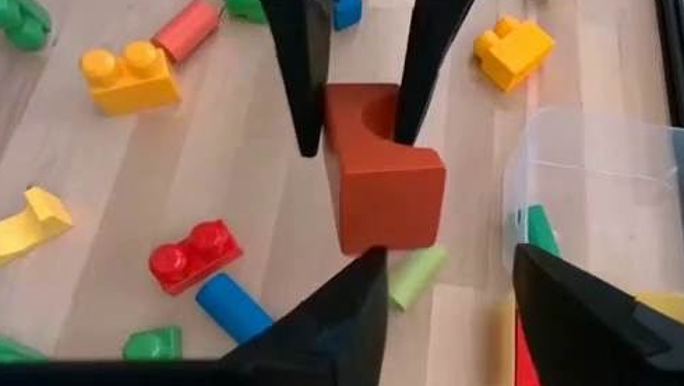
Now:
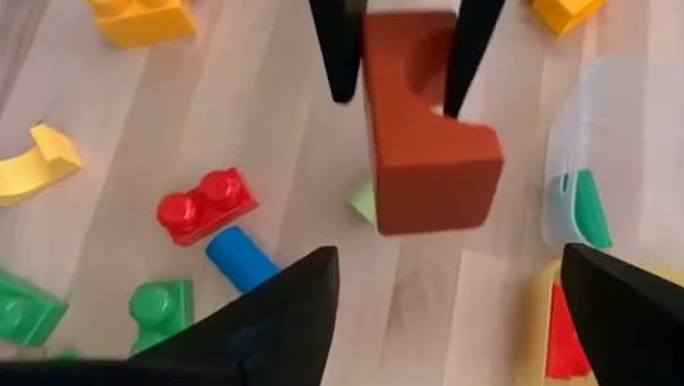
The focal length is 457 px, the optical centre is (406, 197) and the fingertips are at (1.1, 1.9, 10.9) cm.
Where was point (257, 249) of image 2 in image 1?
[244, 294]
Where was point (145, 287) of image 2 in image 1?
[137, 335]
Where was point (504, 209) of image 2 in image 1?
[469, 243]
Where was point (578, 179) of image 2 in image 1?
[529, 212]
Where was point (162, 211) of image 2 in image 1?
[154, 262]
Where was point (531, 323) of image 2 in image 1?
[499, 347]
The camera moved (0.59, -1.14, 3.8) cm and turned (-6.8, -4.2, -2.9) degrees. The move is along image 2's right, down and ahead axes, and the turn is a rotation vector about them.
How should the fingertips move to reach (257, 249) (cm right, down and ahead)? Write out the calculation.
Match in image 1: (244, 294)
Lens distortion: small
Corrected for the turn = (244, 294) rotated by (6.8, 4.2, 2.9) degrees = (280, 230)
Disparity in x = 280 - 257 = 23 px
Pixels from centre = 280 - 406 = -126 px
Depth = (focal length × move right - pixels from centre × move ahead) / disparity = (457 × 0.59 - (-126) × 3.8) / 23 = (269.63 - (-478.8)) / 23 = 748.43 / 23 = 32.5 cm
Right of the camera = (x - centre x) × depth / focal length = (257 - 406) × 32.5 / 457 = -10.6 cm
Down from the camera = (y - centre y) × depth / focal length = (249 - 197) × 32.5 / 457 = 3.7 cm
Offset = (right, down, depth) - fingertips = (-10.6, 3.7, 32.5) - (1.1, 1.9, 10.9) = (-11.7, 1.8, 21.6) cm
If I closed now, would that point be between the fingertips? no
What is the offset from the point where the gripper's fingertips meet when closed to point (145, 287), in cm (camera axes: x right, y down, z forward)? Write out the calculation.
Match in image 1: (137, 335)
Lens distortion: small
Corrected for the turn = (137, 335) rotated by (6.8, 4.2, 2.9) degrees = (182, 262)
Disparity in x = 182 - 145 = 37 px
Pixels from centre = 182 - 406 = -224 px
Depth = (focal length × move right - pixels from centre × move ahead) / disparity = (457 × 0.59 - (-224) × 3.8) / 37 = (269.63 - (-851.2)) / 37 = 1120.83 / 37 = 30.3 cm
Right of the camera ≈ -17.5 cm
Down from the camera ≈ 6.1 cm
Offset = (right, down, depth) - fingertips = (-17.5, 6.1, 30.3) - (1.1, 1.9, 10.9) = (-18.6, 4.2, 19.4) cm
If I closed now, would that point be between the fingertips? no
